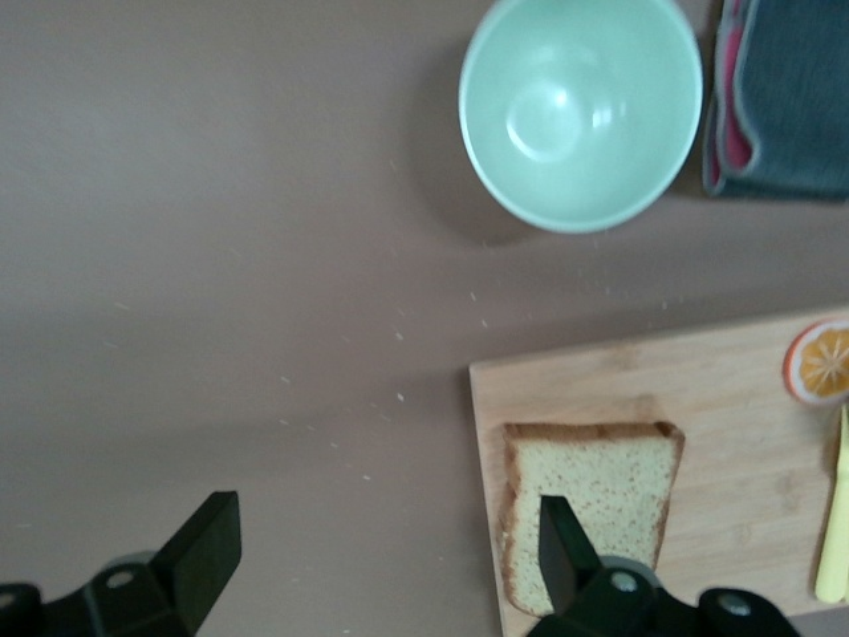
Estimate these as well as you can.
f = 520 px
Q: does the tool need to go right to center on the cutting board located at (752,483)
1) Yes
2) No
A: 1
Q: does the tool need to go right to center on the slice located at (817,352)
1) Yes
2) No
A: 1
Q: does the tool need to go right to center on the green bowl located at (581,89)
1) No
2) Yes
A: 2
Q: What's the approach-axis offset to the green bowl from the fingertips?
1) 0.137m
2) 0.309m
3) 0.206m
A: 1
Q: What forward distance along the approach axis separates the fingertips from the slice located at (817,352)?
1) 0.165m
2) 0.305m
3) 0.089m
4) 0.564m
A: 1
Q: Would the gripper still be short of the cutting board after advancing 0.4m in the direction it points?
1) No
2) Yes
A: 1
